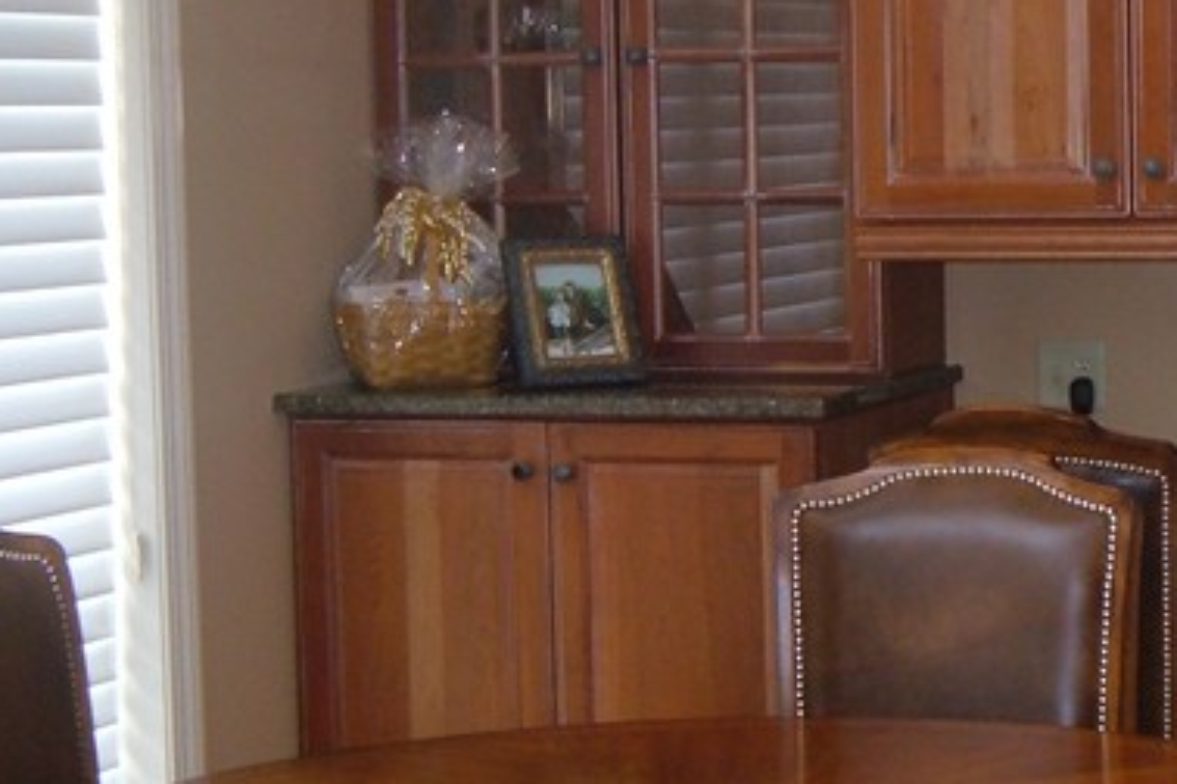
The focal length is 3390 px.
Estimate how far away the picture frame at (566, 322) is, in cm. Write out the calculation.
Opposite edges: (574, 241), (574, 385)
Real size ≈ 22.5 cm
Size in the image = 385 - 241 = 144 px
Depth = focal length × real size / size in the image = 3390 × 22.5 / 144 = 529.7 cm
